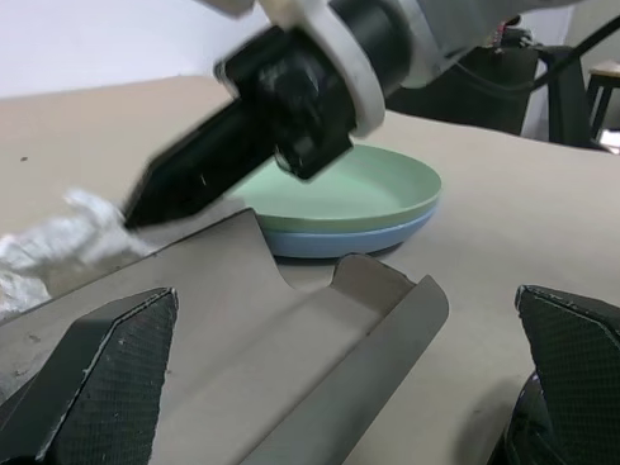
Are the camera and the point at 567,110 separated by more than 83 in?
no

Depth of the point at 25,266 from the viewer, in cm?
That's 20.4 cm.

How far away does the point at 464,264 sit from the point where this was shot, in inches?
About 12.2 in from the camera.

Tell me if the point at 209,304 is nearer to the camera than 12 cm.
no

